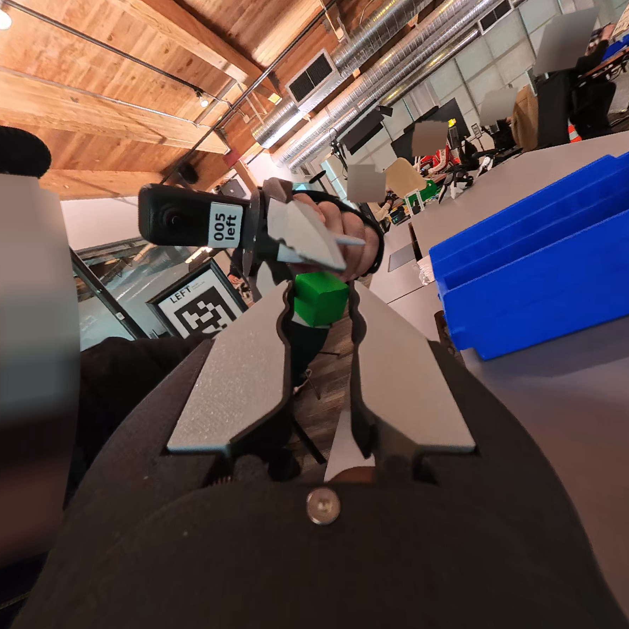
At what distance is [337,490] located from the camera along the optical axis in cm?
5.2

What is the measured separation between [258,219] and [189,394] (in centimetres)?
16.9

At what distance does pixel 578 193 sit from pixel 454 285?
19.5 cm

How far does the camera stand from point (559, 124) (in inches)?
61.48

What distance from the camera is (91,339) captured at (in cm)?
363.2

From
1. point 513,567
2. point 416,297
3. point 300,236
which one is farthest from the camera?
point 416,297

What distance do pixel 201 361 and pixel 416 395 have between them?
0.063 metres

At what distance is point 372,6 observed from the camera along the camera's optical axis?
386.7cm

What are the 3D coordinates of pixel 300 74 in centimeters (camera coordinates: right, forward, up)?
(-17.3, 369.0, 316.4)

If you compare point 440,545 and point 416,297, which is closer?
point 440,545

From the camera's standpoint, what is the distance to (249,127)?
472.1cm

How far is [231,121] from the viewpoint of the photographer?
15.214 ft

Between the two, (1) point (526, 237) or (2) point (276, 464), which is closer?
(1) point (526, 237)

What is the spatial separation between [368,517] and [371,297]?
0.270ft

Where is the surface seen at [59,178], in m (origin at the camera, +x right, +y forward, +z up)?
(-3.085, 3.525, 1.653)

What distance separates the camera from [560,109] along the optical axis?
1.547 meters

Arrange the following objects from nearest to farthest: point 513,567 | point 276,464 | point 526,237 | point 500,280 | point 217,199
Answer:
point 513,567 → point 217,199 → point 500,280 → point 526,237 → point 276,464

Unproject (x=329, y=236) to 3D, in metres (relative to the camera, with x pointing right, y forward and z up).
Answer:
(0.008, 0.151, 0.042)

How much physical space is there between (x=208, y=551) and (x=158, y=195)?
0.745 ft

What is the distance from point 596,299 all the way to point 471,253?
20.7 centimetres

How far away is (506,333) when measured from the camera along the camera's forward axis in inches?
11.66

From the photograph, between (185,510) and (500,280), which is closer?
(185,510)

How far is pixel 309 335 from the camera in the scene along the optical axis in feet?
1.315
